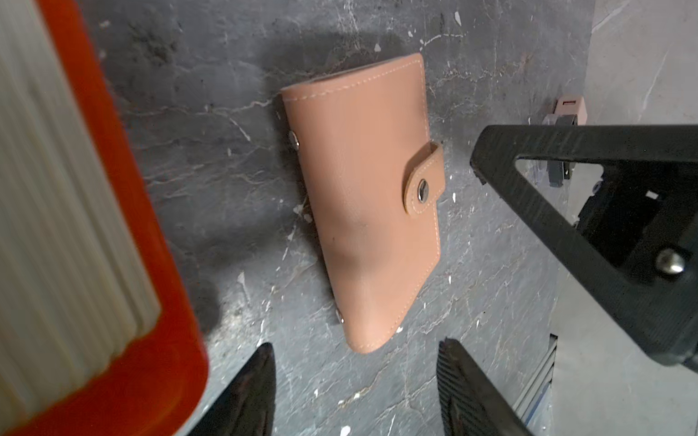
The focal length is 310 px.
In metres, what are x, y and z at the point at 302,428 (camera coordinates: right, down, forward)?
(-0.020, 0.086, 0.145)

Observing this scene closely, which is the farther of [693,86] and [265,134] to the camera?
[693,86]

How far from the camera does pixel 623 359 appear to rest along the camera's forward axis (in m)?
0.48

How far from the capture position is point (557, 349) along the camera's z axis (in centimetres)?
55.1

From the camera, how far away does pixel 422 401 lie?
0.735 ft

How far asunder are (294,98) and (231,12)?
0.03 meters

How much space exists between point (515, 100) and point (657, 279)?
20.9 centimetres

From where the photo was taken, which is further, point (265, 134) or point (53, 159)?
point (265, 134)

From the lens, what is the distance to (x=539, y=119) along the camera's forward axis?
30.6 centimetres

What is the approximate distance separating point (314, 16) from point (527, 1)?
0.770 ft

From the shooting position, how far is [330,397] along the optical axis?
0.508 ft

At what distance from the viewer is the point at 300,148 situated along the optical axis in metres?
0.10

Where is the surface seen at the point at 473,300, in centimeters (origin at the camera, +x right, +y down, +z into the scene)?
(10.5, 6.3, 25.9)

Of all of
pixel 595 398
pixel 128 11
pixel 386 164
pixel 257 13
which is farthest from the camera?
pixel 595 398

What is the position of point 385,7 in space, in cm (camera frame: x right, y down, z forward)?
(1.7, -9.0, 13.2)

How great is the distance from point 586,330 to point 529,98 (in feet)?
1.42

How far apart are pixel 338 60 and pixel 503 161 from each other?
75mm

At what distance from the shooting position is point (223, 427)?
6.9 cm

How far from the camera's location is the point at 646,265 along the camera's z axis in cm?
9.3

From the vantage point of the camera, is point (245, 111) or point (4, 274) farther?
point (245, 111)

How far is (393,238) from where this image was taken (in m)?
0.13

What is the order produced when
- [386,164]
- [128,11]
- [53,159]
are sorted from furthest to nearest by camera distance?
[386,164] → [128,11] → [53,159]

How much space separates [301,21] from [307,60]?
0.01 m
